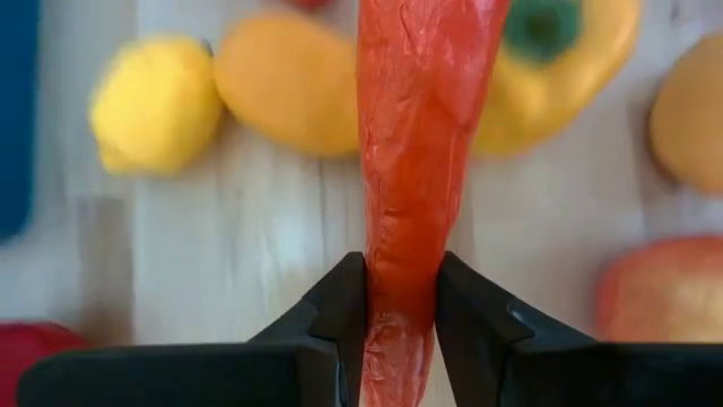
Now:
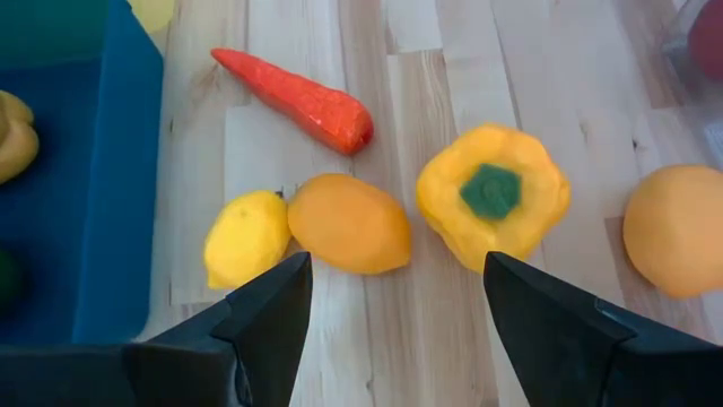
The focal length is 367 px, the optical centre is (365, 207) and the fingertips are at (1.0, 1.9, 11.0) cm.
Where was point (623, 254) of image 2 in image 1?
[646, 150]
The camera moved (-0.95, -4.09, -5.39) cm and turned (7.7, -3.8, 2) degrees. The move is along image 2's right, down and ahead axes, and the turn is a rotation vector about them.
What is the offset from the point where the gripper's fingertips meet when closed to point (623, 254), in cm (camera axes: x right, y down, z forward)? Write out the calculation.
In image 1: (646, 150)
Lens distortion: small
With the camera's turn undone = (646, 150) rotated by (-7.7, 3.8, -2) degrees = (681, 187)
Parallax in y = 187 - 254 = -67 px
Pixels from centre = 187 - 207 = -20 px
Depth = (focal length * move down - pixels from centre * move ahead) / parallax = (367 * (-4.09) - (-20) * (-5.39)) / (-67) = (-1501.03 - 107.8) / (-67) = -1608.83 / (-67) = 24.0 cm
Right of the camera ≈ 17.1 cm
Down from the camera ≈ 3.1 cm
Offset = (right, down, depth) - fingertips = (17.1, 3.1, 24.0) - (1.0, 1.9, 11.0) = (16.1, 1.2, 13.0) cm
Between the fingers? no
